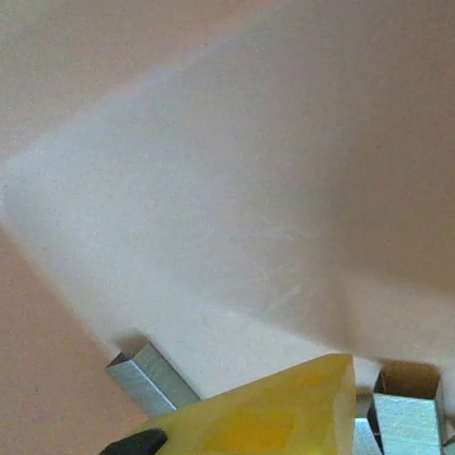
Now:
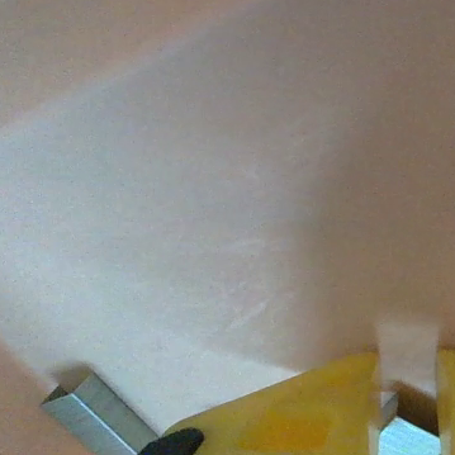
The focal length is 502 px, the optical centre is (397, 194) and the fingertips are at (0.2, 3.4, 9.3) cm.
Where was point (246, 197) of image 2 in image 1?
[282, 184]
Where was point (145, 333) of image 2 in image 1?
[193, 310]
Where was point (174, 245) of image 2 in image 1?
[219, 228]
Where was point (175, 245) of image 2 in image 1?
[220, 228]
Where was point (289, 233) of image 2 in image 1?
[318, 221]
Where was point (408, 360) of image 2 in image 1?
[437, 348]
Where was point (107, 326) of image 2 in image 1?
[160, 302]
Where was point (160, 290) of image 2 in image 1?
[206, 271]
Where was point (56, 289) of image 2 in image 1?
[117, 265]
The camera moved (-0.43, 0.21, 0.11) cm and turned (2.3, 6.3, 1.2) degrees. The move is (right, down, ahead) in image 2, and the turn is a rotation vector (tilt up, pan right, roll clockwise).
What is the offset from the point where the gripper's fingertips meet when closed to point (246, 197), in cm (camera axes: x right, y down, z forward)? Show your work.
In image 1: (282, 184)
Lens distortion: small
Without the rotation = (282, 184) rotated by (-2.3, -6.3, -1.2) degrees = (222, 207)
Shift in x = 222 − 246 = -24 px
Pixels from centre = 222 − 397 = -175 px
Depth = (focal length × move right − pixels from centre × move ahead) / shift = (502 × (-0.43) − (-175) × 0.11) / (-24) = (-215.86 − (-19.25)) / (-24) = -196.61 / (-24) = 8.2 cm
Right of the camera = (x − centre x) × depth / focal length = (246 − 397) × 8.2 / 502 = -2.5 cm
Down from the camera = (y − centre y) × depth / focal length = (197 − 194) × 8.2 / 502 = 0.0 cm
Offset = (right, down, depth) − fingertips = (-2.5, 0.0, 8.2) − (0.2, 3.4, 9.3) = (-2.7, -3.4, -1.1) cm
Between the fingers? no
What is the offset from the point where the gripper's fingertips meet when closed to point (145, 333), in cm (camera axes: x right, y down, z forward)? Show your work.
In image 1: (193, 310)
Lens distortion: small
Without the rotation = (193, 310) rotated by (-2.3, -6.3, -1.2) degrees = (126, 343)
Shift in x = 126 − 145 = -19 px
Pixels from centre = 126 − 397 = -271 px
Depth = (focal length × move right − pixels from centre × move ahead) / shift = (502 × (-0.43) − (-271) × 0.11) / (-19) = (-215.86 − (-29.81)) / (-19) = -186.05 / (-19) = 9.8 cm
Right of the camera = (x − centre x) × depth / focal length = (145 − 397) × 9.8 / 502 = -4.9 cm
Down from the camera = (y − centre y) × depth / focal length = (333 − 194) × 9.8 / 502 = 2.7 cm
Offset = (right, down, depth) − fingertips = (-4.9, 2.7, 9.8) − (0.2, 3.4, 9.3) = (-5.1, -0.7, 0.5) cm
Between the fingers? no
